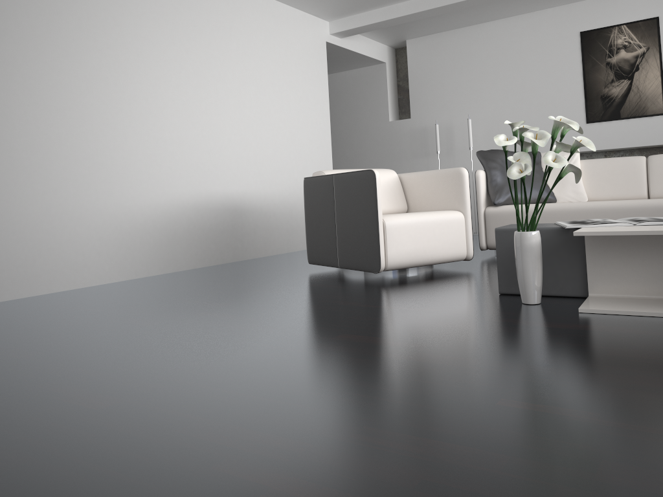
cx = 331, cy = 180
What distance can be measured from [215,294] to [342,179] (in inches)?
41.3

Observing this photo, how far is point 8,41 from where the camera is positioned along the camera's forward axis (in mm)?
3460

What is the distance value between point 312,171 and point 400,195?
1987 millimetres

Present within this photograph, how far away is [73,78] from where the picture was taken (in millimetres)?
3801

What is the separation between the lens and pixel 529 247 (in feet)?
7.91

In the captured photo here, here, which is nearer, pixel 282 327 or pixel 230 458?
pixel 230 458

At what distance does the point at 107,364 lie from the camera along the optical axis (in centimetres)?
183

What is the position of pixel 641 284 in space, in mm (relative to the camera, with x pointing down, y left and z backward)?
(432, -1282, -2359)

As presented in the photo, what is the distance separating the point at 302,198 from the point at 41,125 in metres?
2.75

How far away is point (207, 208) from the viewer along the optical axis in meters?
4.72

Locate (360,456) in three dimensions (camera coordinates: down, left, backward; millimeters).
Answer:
(526, -56, -1084)

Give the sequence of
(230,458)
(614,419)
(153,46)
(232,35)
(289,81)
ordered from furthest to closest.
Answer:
(289,81) > (232,35) > (153,46) > (614,419) > (230,458)

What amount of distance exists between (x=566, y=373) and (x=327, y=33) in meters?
5.38

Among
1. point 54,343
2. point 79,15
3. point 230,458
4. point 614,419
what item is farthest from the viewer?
point 79,15

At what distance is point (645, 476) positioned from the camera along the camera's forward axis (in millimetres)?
953

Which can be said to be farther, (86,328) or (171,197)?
(171,197)

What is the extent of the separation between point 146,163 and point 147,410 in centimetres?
308

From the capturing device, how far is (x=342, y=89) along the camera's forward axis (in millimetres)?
7907

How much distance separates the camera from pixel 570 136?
20.5 feet

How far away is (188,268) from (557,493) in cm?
390

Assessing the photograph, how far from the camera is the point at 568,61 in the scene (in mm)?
6259

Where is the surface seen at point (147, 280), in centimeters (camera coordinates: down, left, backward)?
(70, 128, -396)

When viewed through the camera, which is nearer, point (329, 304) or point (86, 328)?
point (86, 328)
